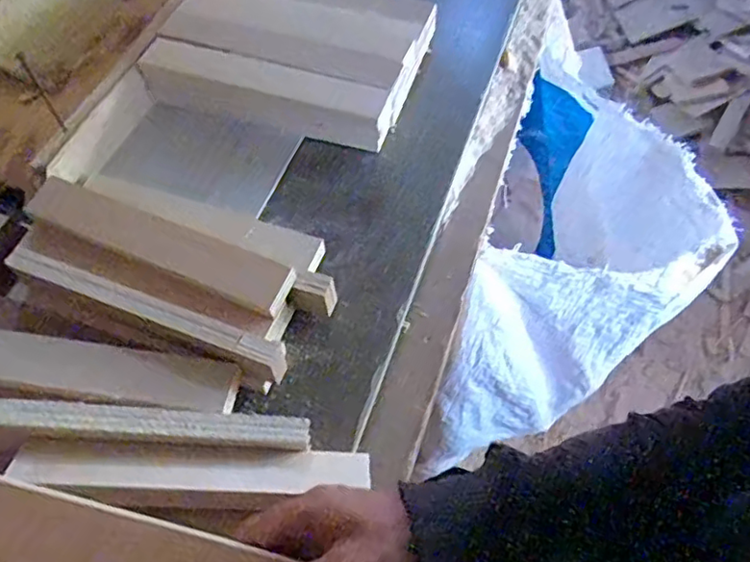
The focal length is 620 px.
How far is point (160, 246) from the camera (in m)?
0.50
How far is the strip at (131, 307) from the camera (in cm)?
47.9
